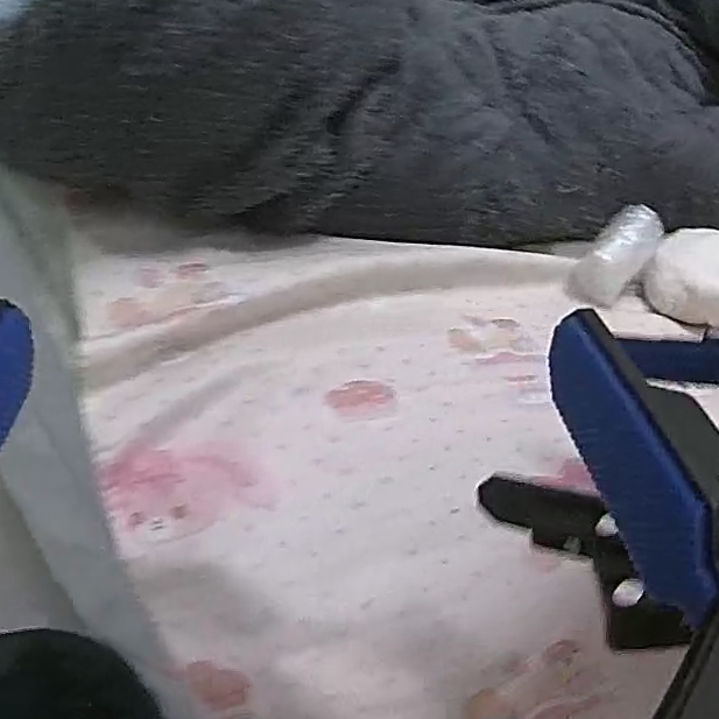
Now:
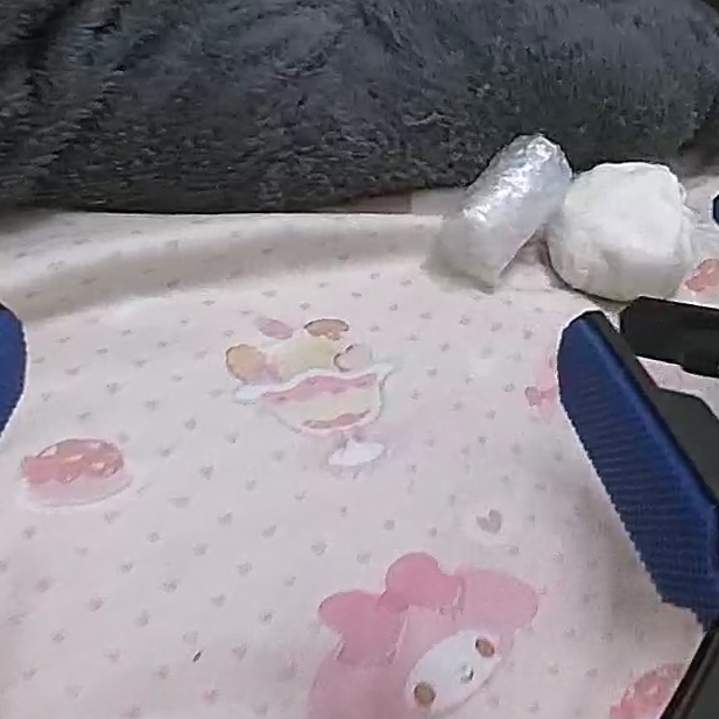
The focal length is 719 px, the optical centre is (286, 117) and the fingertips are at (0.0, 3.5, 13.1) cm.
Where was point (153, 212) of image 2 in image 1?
[391, 240]
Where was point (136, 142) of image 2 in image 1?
[390, 190]
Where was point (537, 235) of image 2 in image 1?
[637, 275]
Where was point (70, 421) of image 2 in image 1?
[355, 369]
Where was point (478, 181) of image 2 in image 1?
[600, 234]
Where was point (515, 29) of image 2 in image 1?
[628, 130]
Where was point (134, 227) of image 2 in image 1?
[385, 248]
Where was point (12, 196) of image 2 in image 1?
[306, 220]
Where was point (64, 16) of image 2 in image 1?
[356, 101]
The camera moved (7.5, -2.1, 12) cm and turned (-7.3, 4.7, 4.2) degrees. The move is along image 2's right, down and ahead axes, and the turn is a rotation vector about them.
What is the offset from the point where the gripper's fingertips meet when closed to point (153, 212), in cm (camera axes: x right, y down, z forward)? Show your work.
In image 1: (391, 240)
Lens distortion: small
With the camera's turn undone = (391, 240) rotated by (7.3, -4.7, -4.2) degrees = (336, 141)
Shift in x = 336 − 153 = 183 px
Pixels from centre = 336 − 286 = 50 px
Depth = (focal length × move right − pixels from centre × move ahead) / shift = (719 × 7.5 − 50 × 12) / 183 = (5392.5 − 600) / 183 = 4792.5 / 183 = 26.2 cm
Right of the camera = (x − centre x) × depth / focal length = (153 − 286) × 26.2 / 719 = -4.8 cm
Down from the camera = (y − centre y) × depth / focal length = (212 − 117) × 26.2 / 719 = 3.5 cm
Offset = (right, down, depth) − fingertips = (-4.8, 3.5, 26.2) − (0.0, 3.5, 13.1) = (-4.8, 0.0, 13.1) cm
Between the fingers? no
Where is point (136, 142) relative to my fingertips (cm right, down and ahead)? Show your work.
In image 1: (390, 190)
Lens distortion: small
With the camera's turn undone = (390, 190) rotated by (7.3, -4.7, -4.2) degrees = (332, 92)
Shift in x = 332 − 136 = 196 px
Pixels from centre = 332 − 286 = 46 px
Depth = (focal length × move right − pixels from centre × move ahead) / shift = (719 × 7.5 − 46 × 12) / 196 = (5392.5 − 552) / 196 = 4840.5 / 196 = 24.7 cm
Right of the camera = (x − centre x) × depth / focal length = (136 − 286) × 24.7 / 719 = -5.2 cm
Down from the camera = (y − centre y) × depth / focal length = (142 − 117) × 24.7 / 719 = 0.9 cm
Offset = (right, down, depth) − fingertips = (-5.2, 0.9, 24.7) − (0.0, 3.5, 13.1) = (-5.2, -2.6, 11.6) cm
Between the fingers? no
